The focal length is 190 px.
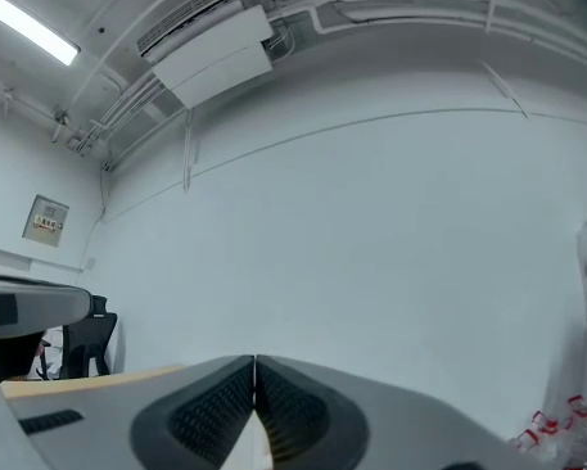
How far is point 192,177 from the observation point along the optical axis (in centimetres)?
131.2

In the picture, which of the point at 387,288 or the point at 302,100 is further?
the point at 302,100

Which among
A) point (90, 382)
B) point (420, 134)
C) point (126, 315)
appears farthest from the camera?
point (126, 315)

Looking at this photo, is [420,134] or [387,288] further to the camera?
[420,134]

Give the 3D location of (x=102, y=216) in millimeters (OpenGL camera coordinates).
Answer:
(-2313, 317, -1709)

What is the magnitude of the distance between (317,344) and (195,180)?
1300 millimetres

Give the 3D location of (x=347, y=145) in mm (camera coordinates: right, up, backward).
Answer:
(294, 475, -1018)

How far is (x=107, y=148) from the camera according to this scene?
1.63 metres

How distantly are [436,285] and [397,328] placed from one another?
0.23 m

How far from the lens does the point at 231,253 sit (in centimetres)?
98.4

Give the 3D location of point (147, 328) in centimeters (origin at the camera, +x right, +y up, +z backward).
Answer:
(-97.7, -61.7, -98.0)

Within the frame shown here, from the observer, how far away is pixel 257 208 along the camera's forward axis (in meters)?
1.04

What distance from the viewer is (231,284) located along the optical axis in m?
0.92

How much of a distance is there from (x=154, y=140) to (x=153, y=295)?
1.78 meters

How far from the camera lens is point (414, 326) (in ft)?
2.16

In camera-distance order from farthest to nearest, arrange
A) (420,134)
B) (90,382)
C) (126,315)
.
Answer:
(126,315), (420,134), (90,382)

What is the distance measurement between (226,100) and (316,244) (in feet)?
5.34

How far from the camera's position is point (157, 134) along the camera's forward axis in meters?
1.71

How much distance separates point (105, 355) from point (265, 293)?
1.69 m

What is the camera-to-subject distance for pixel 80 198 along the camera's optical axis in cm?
147.8

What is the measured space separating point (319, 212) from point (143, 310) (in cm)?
132.4

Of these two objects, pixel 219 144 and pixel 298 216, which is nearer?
pixel 298 216

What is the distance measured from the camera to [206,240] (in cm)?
106.4
